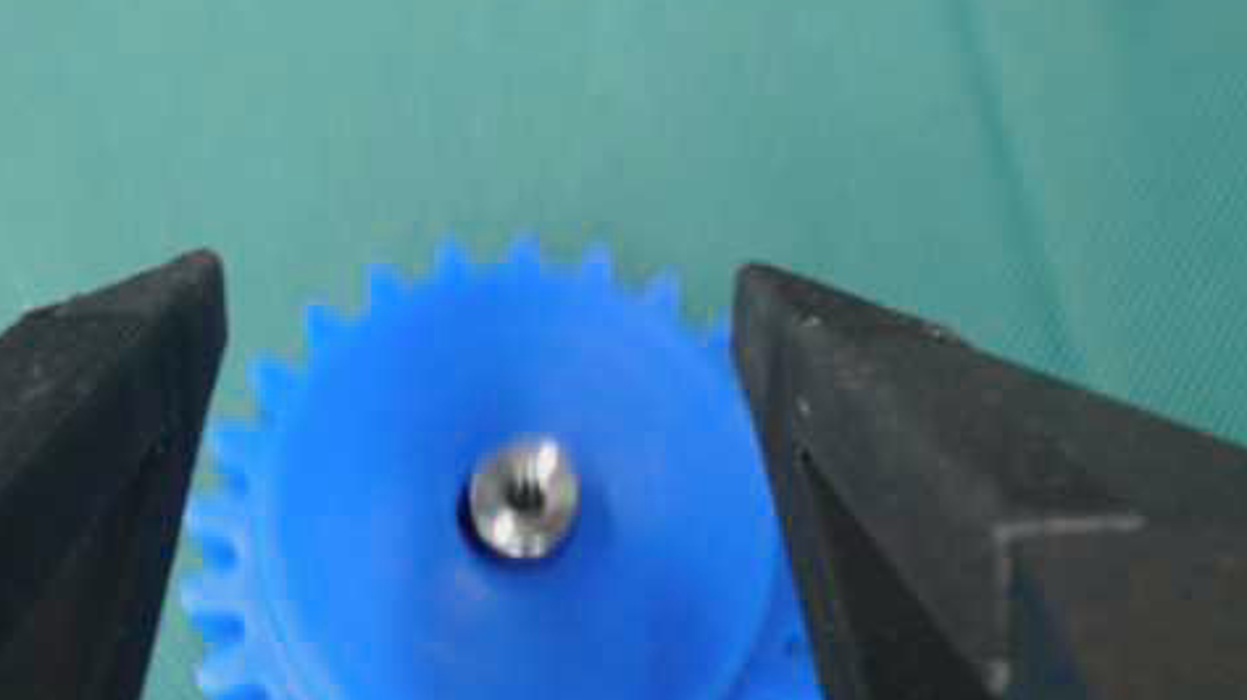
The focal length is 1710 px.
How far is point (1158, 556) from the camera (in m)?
0.092
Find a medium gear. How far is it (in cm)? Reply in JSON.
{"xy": [366, 564], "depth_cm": 18.6}
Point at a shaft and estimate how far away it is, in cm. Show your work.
Position in the image: (522, 498)
Endpoints: (523, 440), (523, 559)
Apparent size = 559 - 440 = 119 px
Actual size ≈ 1.3 cm
Depth = focal length · actual size / apparent size = 1710 · 1.3 / 119 = 18.7 cm
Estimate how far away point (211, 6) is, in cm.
26.7
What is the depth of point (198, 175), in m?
0.254
